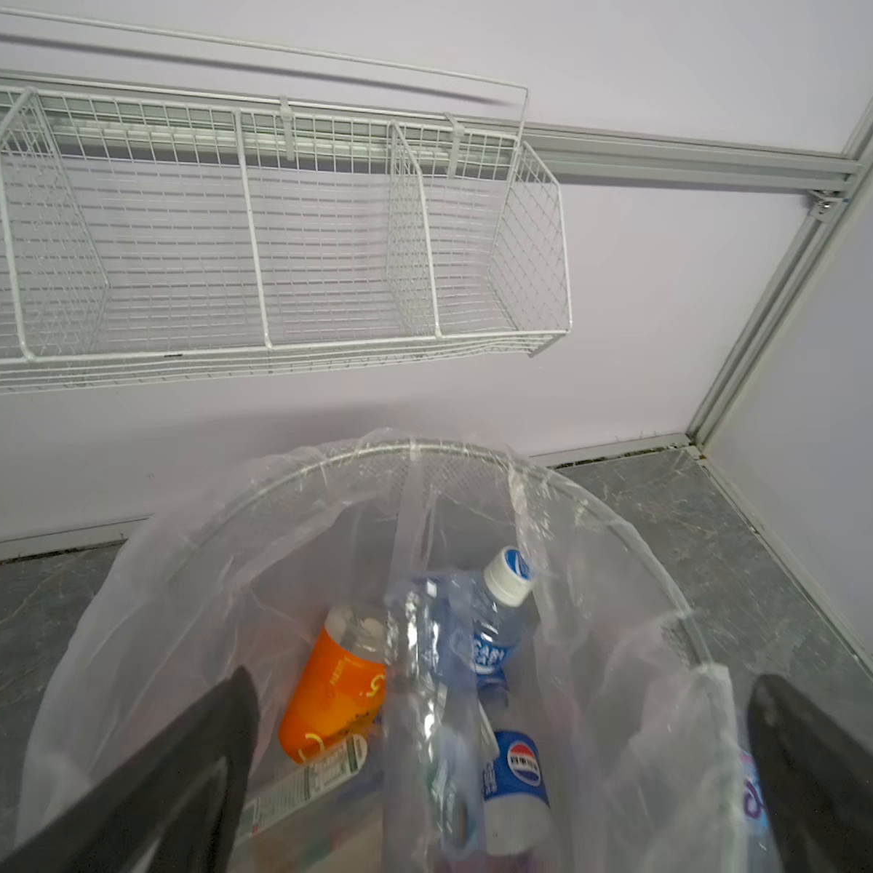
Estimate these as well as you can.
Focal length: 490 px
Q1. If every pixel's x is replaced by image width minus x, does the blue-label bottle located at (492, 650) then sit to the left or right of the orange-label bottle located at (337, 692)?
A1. Left

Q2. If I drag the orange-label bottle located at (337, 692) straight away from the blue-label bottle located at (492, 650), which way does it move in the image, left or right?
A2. Left

